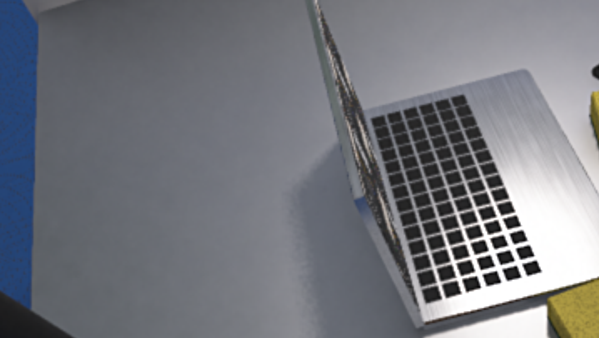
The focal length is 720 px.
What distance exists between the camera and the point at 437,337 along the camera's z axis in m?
0.624

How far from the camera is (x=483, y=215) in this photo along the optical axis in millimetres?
689

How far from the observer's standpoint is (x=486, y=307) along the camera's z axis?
61.9 cm

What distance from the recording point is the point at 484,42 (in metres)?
0.892

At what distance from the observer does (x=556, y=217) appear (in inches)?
26.25

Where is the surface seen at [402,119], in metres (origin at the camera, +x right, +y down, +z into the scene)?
(0.120, -0.057, 0.814)

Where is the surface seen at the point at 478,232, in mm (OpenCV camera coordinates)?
(174, 61, 676)

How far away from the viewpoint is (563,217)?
0.665 m

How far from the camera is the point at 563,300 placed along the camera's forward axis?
0.584 m

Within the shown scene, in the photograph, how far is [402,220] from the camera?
0.710 metres

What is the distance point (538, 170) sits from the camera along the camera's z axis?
2.337 ft
